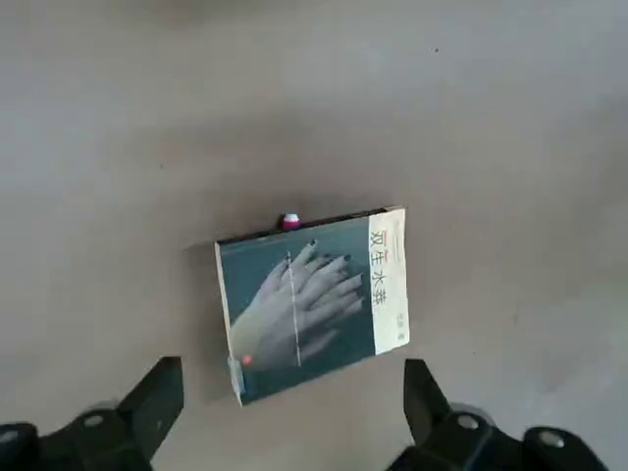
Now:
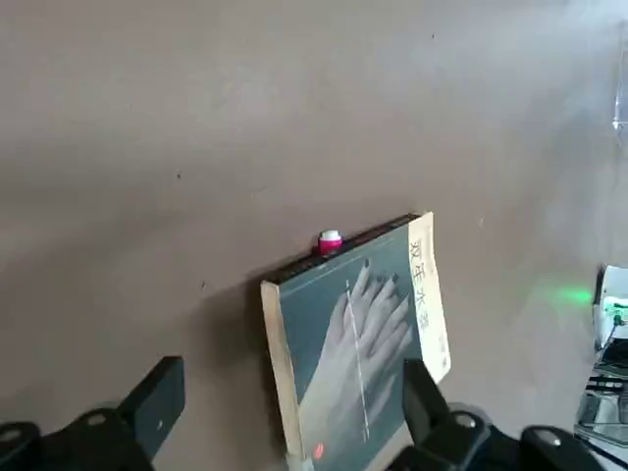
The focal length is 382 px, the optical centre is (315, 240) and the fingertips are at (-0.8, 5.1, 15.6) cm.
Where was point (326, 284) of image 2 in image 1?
[266, 251]
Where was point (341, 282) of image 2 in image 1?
[283, 251]
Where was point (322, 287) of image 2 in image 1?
[261, 253]
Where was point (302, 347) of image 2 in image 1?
[237, 290]
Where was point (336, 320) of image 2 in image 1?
[273, 277]
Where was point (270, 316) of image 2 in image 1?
[218, 267]
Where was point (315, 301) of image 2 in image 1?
[253, 261]
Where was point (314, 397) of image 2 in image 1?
[245, 325]
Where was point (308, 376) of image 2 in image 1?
[240, 310]
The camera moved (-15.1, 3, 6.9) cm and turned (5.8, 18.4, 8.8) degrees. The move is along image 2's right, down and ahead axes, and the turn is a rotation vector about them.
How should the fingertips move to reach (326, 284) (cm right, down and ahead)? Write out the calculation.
Match in image 1: (266, 251)
Lens distortion: small
Corrected for the turn = (266, 251) rotated by (-5.8, -18.4, -8.8) degrees = (136, 312)
Shift in x = 136 − 326 = -190 px
Pixels from centre = 136 − 315 = -179 px
Depth = (focal length × move right − pixels from centre × move ahead) / shift = (382 × (-15.1) − (-179) × 6.9) / (-190) = (-5768.2 − (-1235.1)) / (-190) = -4533.1 / (-190) = 23.9 cm
Right of the camera = (x − centre x) × depth / focal length = (326 − 315) × 23.9 / 382 = 0.7 cm
Down from the camera = (y − centre y) × depth / focal length = (284 − 240) × 23.9 / 382 = 2.8 cm
Offset = (right, down, depth) − fingertips = (0.7, 2.8, 23.9) − (-0.8, 5.1, 15.6) = (1.5, -2.3, 8.3) cm
Would closing now pinch that exact spot? no
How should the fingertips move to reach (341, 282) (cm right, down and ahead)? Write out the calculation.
Match in image 1: (283, 251)
Lens distortion: small
Corrected for the turn = (283, 251) rotated by (-5.8, -18.4, -8.8) degrees = (156, 308)
Shift in x = 156 − 341 = -185 px
Pixels from centre = 156 − 315 = -159 px
Depth = (focal length × move right − pixels from centre × move ahead) / shift = (382 × (-15.1) − (-159) × 6.9) / (-185) = (-5768.2 − (-1097.1)) / (-185) = -4671.1 / (-185) = 25.2 cm
Right of the camera = (x − centre x) × depth / focal length = (341 − 315) × 25.2 / 382 = 1.7 cm
Down from the camera = (y − centre y) × depth / focal length = (282 − 240) × 25.2 / 382 = 2.8 cm
Offset = (right, down, depth) − fingertips = (1.7, 2.8, 25.2) − (-0.8, 5.1, 15.6) = (2.5, -2.3, 9.6) cm
Would closing now pinch that exact spot? no
